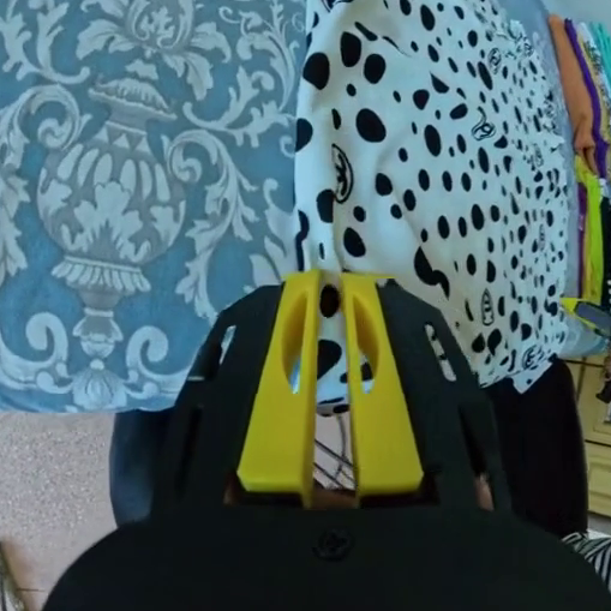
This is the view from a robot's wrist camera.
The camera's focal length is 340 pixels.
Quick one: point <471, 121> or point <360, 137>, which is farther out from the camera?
Point <471, 121>.
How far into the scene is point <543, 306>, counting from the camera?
Around 62.6 centimeters.
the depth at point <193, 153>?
Around 22.2 centimeters.
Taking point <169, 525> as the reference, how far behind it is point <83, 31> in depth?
Around 10.8 centimeters.
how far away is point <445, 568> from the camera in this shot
Around 4.3 centimeters.
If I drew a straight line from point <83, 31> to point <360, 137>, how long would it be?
Around 26.5 centimeters.
